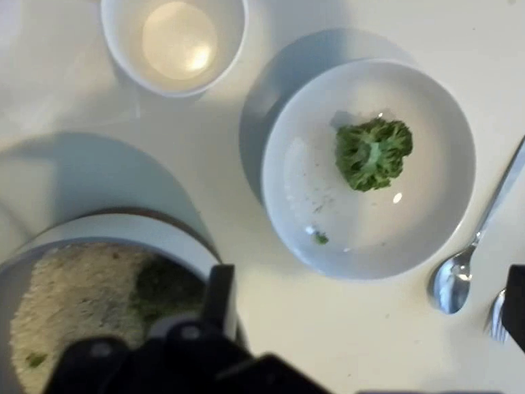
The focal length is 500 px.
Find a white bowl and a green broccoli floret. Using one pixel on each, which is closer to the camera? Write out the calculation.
White bowl: pixel (387, 227), depth ≈ 45.1 cm
Green broccoli floret: pixel (375, 143), depth ≈ 40.4 cm
Depths: 40.4 < 45.1
Answer: green broccoli floret
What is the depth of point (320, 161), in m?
0.432
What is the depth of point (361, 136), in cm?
40.7
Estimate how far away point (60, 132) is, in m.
0.401
